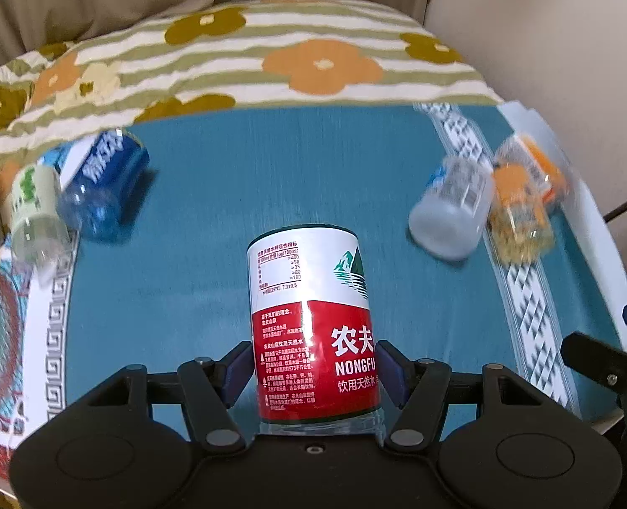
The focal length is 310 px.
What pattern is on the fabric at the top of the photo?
It has stripes with large flowers over them.
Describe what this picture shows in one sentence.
A black gripper is around a labelled plastic container over a cloth-covered surface, with several other small containers lying to the left and right and patterned fabric behind.
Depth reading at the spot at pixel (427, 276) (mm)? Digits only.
241
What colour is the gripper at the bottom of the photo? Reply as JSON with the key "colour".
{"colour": "black"}
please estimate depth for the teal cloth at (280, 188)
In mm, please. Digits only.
268
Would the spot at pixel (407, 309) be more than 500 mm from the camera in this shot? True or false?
False.
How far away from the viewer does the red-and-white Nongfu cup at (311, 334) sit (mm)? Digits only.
120
